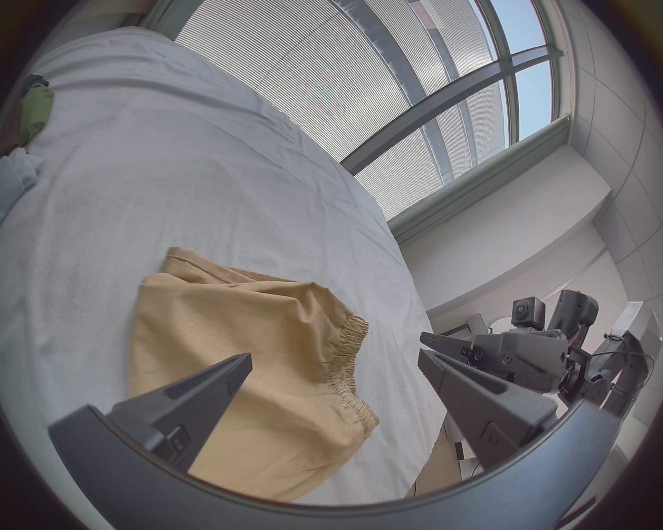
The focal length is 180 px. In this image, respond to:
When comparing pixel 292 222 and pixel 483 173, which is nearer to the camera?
pixel 292 222

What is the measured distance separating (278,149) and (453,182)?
1.614 m

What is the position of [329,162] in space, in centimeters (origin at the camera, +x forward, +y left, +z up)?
(86.6, 0.7, 54.6)

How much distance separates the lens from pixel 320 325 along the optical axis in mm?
181

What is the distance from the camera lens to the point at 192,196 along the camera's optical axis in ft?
0.612

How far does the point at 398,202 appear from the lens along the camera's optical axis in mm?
1533

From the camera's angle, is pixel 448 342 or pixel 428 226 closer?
pixel 448 342

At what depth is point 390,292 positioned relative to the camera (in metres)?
0.570

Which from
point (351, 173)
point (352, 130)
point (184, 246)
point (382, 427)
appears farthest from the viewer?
point (351, 173)

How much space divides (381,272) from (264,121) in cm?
65.4

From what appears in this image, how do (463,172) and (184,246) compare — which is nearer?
(184,246)

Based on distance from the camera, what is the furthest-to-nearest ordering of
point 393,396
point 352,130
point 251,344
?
1. point 352,130
2. point 393,396
3. point 251,344

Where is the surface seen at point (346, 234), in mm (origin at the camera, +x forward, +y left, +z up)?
(513, -44, 91)

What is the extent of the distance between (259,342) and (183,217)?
0.167m

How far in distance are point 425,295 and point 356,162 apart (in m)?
1.414

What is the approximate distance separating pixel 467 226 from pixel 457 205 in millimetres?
252

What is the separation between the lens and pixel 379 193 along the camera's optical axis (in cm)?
143.0

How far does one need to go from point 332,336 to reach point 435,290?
5.957 feet

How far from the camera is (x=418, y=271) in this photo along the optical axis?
1.776 m

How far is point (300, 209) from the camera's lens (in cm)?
37.9

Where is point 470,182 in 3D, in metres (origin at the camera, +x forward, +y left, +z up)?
(1.292, -1.275, 0.772)

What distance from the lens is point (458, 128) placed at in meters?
0.968

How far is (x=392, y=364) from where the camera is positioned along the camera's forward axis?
351mm
